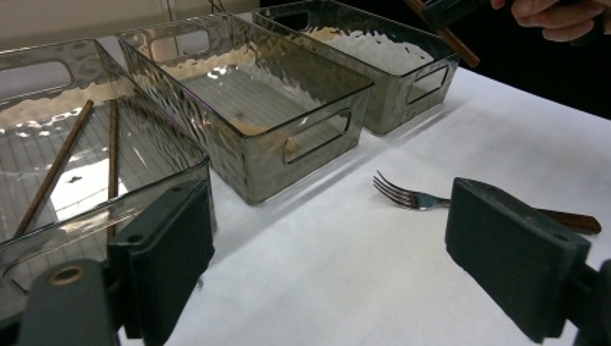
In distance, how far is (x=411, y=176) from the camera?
0.320 metres

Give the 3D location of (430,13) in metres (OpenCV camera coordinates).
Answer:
(0.115, -0.147, 0.286)

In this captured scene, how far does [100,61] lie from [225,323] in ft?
1.059

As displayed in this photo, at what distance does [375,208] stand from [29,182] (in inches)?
12.23

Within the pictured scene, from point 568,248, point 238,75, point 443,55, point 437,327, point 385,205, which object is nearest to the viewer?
point 568,248

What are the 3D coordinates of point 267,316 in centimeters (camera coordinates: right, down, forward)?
(-2.5, 9.5, 20.7)

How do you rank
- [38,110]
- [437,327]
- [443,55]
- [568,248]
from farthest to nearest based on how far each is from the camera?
[443,55], [38,110], [437,327], [568,248]

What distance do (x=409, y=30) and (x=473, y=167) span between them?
223 millimetres

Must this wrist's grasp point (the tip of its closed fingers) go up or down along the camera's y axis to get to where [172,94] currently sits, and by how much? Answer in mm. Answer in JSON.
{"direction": "up", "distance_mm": 83}

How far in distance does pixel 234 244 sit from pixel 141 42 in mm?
286

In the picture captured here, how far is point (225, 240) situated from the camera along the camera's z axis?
0.250 m

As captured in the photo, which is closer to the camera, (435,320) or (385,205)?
(435,320)

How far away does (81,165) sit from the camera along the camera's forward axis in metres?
0.296

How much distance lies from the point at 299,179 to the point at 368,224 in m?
0.077

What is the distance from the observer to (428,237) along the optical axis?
10.40 inches

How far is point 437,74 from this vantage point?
15.04 inches

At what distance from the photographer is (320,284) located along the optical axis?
0.227 metres

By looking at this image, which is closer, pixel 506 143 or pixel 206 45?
pixel 506 143

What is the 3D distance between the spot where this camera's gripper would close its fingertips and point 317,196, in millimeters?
178

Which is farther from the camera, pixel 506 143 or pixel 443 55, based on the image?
pixel 443 55

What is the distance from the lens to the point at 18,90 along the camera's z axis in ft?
1.066

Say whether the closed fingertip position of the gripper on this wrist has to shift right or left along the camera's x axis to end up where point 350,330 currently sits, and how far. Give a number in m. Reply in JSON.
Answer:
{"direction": "right", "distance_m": 0.020}

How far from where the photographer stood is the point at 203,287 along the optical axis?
0.720ft

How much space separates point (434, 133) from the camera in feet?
1.251

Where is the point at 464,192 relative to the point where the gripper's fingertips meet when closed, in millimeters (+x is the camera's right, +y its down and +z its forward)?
(35, -2, -25)

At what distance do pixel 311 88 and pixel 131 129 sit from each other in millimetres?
207

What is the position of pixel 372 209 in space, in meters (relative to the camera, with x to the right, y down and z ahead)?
(0.060, 0.033, 0.283)
